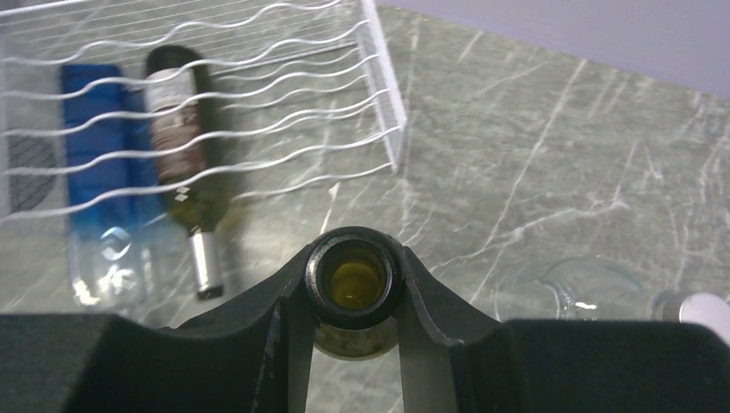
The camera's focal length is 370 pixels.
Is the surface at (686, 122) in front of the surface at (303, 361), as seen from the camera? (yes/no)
No

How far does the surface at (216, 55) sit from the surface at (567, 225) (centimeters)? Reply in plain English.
Close to 51.7 centimetres.

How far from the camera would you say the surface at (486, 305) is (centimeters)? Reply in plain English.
44.2 centimetres or so.

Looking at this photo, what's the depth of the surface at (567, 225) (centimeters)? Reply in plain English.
Estimated at 46.6 centimetres.

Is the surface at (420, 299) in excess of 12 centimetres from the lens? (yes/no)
No

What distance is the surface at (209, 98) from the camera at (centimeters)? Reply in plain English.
Roughly 43.5 centimetres from the viewpoint.

